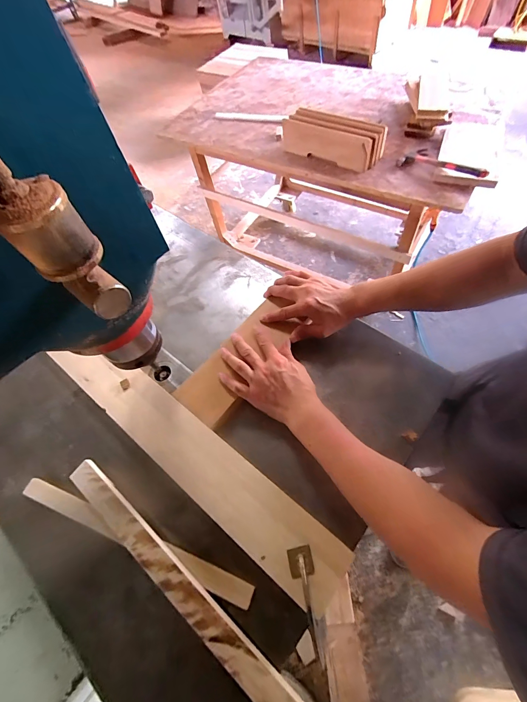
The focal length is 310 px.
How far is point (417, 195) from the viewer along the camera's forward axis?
0.911 m

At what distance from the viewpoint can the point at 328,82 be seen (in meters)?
1.357

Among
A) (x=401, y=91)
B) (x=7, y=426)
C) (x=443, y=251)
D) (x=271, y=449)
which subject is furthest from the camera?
(x=443, y=251)

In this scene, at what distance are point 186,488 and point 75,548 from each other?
17.6cm

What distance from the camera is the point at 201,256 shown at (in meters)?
0.690

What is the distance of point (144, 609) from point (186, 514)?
0.397 ft

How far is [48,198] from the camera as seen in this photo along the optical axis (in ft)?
0.574

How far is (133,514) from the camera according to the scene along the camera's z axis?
417 millimetres

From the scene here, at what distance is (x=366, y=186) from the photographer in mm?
959

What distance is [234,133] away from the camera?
4.057 ft

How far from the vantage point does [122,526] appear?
16.14 inches

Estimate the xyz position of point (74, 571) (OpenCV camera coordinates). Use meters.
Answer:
(-0.245, 0.289, 0.417)

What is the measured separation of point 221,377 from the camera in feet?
1.548

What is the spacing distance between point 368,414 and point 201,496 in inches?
10.60

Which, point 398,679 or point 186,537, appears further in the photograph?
point 398,679

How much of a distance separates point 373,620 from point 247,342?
1.170m

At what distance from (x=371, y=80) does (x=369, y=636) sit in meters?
2.185

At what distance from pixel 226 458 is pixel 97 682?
0.269 metres

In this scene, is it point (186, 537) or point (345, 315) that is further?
point (345, 315)

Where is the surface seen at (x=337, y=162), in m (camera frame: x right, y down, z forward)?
(0.256, -0.637, 1.020)

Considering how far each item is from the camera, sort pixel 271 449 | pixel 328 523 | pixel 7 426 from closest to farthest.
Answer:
pixel 328 523
pixel 271 449
pixel 7 426

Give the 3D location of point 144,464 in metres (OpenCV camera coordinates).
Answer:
(-0.176, 0.170, 0.468)

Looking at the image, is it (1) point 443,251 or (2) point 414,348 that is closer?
(2) point 414,348
